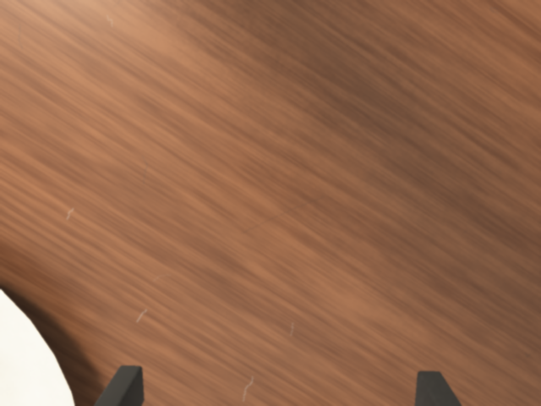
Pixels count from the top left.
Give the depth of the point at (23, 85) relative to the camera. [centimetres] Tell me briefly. The range from the camera to the point at (23, 85) is 22.2cm.
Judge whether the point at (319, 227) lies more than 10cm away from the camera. Yes
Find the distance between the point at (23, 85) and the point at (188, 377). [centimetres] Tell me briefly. The point at (23, 85) and the point at (188, 377) are 19.4cm apart.
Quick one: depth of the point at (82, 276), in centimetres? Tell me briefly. The camera sees the point at (82, 276) at a depth of 23.8cm.
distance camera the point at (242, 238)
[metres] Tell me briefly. The z-distance from the camera to the point at (242, 238) is 0.235m.
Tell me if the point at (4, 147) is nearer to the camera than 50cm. Yes
